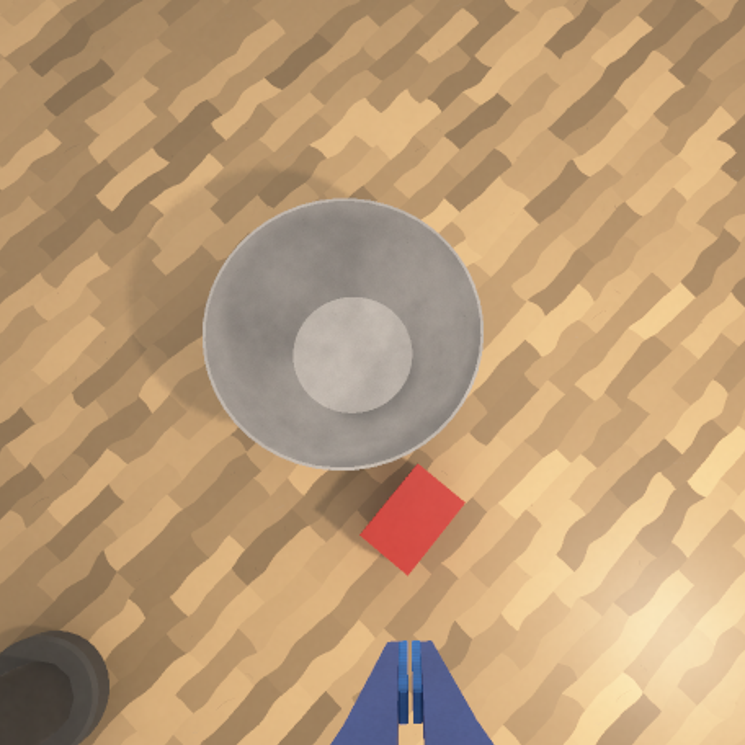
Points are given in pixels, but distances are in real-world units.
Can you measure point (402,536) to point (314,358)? 168 mm.
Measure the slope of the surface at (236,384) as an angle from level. 63 degrees.
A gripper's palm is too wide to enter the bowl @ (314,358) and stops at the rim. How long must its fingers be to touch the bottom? 79 mm.
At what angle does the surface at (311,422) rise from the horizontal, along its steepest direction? 52 degrees.
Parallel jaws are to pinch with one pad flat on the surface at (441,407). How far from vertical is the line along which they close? 64 degrees.
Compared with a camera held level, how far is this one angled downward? 78 degrees.
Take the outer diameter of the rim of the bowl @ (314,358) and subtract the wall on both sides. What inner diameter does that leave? 197 mm.
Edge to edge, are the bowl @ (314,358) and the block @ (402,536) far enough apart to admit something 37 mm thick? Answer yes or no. No.
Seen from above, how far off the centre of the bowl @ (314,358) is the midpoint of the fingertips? 163 mm.
